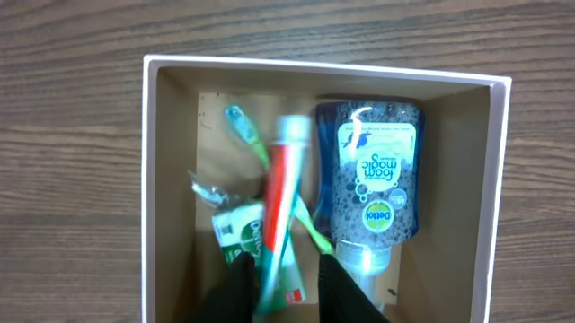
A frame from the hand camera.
Q1. How far must the arm move sideways so the gripper is aligned with the green toothbrush at [240, 126], in millimeters? No need to be exact. Use signs: + is right.
A1. -39

Q2. Is the gripper's aim off the blue soap bottle at [368, 179] by no more than 50 mm? (yes/no)
A2. No

Q3. In this image, how far are the gripper's fingertips from the green packet at [235, 235], in millimeters? No need to be exact.
A3. 124

Q4. would 200 mm of forward travel leave the gripper short of the blue soap bottle at [368, 179]
(yes/no)
A4. No

